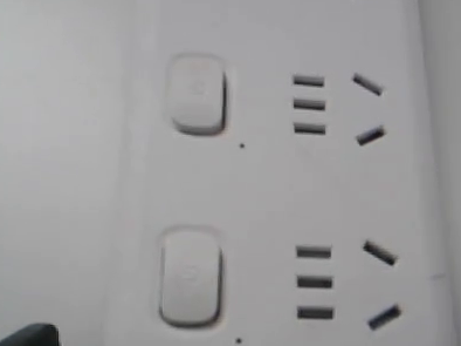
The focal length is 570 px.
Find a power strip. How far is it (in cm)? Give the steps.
Position in the image: (280, 326)
Endpoints: (122, 216), (439, 216)
Apparent size = 439 - 122 = 317 px
Physical size ≈ 6.8 cm
Depth = focal length × physical size / apparent size = 570 × 6.8 / 317 = 12.2 cm
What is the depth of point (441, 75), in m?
0.18
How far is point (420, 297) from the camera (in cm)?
12.0
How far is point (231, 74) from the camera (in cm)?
13.1
